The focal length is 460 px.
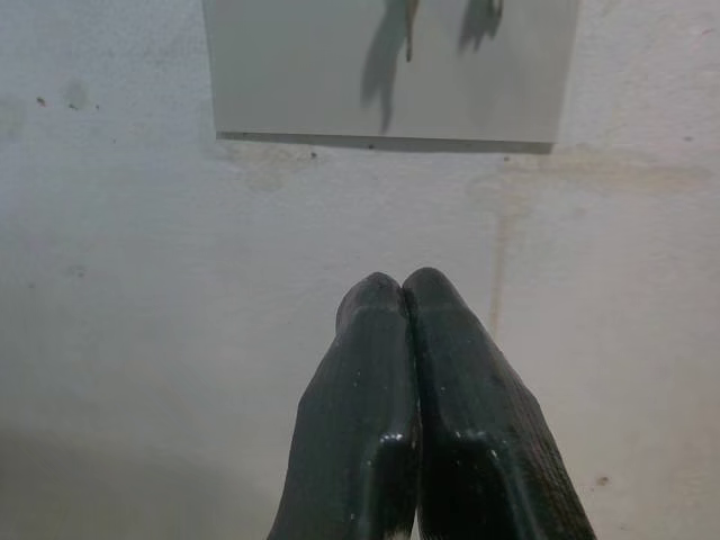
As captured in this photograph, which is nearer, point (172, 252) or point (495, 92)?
point (495, 92)

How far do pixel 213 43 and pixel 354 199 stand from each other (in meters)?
0.18

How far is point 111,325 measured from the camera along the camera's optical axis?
0.52 metres

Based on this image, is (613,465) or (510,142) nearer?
(510,142)

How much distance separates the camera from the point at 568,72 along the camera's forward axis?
335mm

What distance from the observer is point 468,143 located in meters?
0.37

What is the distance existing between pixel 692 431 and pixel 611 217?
0.23m

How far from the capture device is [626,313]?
1.310 feet

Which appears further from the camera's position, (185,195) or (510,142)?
(185,195)

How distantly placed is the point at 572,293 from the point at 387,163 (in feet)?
0.65

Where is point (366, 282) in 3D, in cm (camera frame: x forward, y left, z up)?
(8.7, -0.1, -0.4)

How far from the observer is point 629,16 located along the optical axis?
31.7 cm

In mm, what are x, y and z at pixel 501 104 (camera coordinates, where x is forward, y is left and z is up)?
(352, -109, 124)

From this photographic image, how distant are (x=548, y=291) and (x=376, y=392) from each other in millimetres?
383

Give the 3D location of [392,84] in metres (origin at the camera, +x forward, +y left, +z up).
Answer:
(0.364, -0.025, 0.143)

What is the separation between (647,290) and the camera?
0.39 m

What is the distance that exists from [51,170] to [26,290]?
161 millimetres

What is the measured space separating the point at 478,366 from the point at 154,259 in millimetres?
475

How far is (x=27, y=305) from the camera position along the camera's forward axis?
0.54m

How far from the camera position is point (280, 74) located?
0.38 m

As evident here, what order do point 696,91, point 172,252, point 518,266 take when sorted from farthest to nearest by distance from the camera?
1. point 172,252
2. point 518,266
3. point 696,91

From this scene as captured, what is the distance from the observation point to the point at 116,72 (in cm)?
40.9

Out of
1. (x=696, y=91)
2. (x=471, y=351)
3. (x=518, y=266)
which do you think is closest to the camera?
(x=471, y=351)
